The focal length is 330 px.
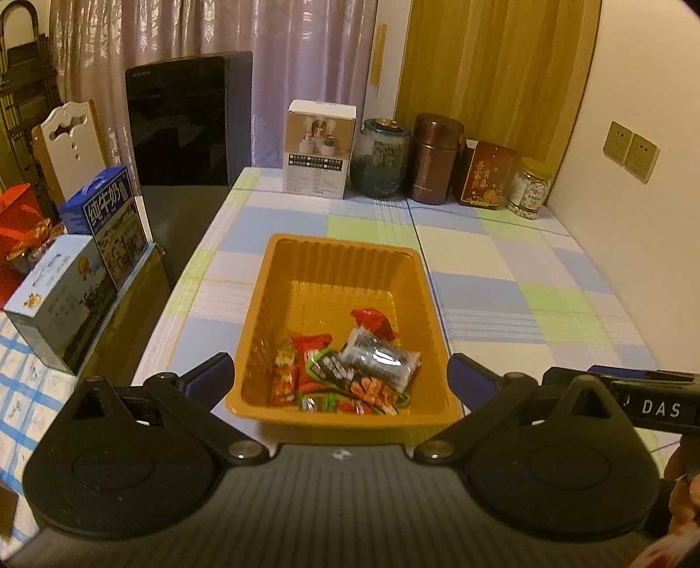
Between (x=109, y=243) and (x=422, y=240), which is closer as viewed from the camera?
(x=422, y=240)

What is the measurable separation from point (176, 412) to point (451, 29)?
2.610ft

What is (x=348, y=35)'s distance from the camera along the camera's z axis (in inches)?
46.90

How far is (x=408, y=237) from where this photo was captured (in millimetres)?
608

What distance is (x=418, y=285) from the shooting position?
41.6 cm

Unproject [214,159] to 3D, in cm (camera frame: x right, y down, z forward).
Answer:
(-35.0, -32.1, 81.4)

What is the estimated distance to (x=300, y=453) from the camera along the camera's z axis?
0.058m

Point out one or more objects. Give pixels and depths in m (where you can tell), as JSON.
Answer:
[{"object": "orange plastic tray", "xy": [341, 258], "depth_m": 0.461}, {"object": "clear silvery pouch", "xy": [379, 359]}]

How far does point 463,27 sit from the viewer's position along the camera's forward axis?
53.0 centimetres

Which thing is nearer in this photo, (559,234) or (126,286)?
(559,234)

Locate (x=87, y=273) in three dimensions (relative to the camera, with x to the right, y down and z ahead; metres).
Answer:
(-0.601, -0.005, 0.602)

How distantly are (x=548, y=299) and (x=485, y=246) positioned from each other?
0.169 metres

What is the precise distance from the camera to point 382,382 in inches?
13.25

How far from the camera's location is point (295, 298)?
45.0cm

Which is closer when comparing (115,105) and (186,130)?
(186,130)

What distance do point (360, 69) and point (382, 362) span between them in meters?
1.390

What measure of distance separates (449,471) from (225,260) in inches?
19.28

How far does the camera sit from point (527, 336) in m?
0.439
